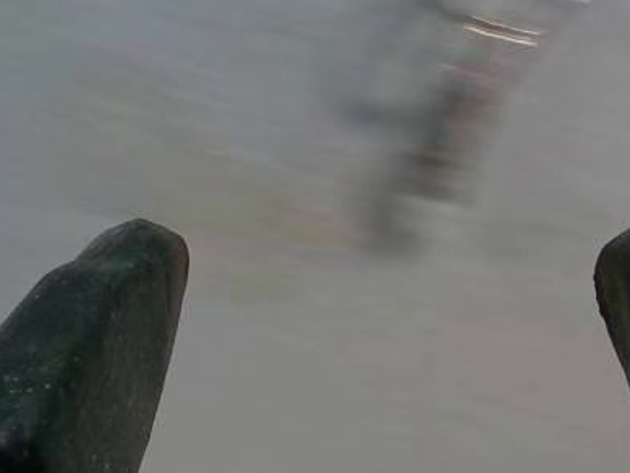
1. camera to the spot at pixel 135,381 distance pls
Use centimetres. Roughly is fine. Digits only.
8
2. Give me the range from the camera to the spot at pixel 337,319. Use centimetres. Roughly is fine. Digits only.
22
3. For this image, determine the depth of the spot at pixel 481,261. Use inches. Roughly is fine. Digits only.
8
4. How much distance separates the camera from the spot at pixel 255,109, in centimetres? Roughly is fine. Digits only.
19
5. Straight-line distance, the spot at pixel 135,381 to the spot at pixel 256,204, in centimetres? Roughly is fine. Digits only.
13
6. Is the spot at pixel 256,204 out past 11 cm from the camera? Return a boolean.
true
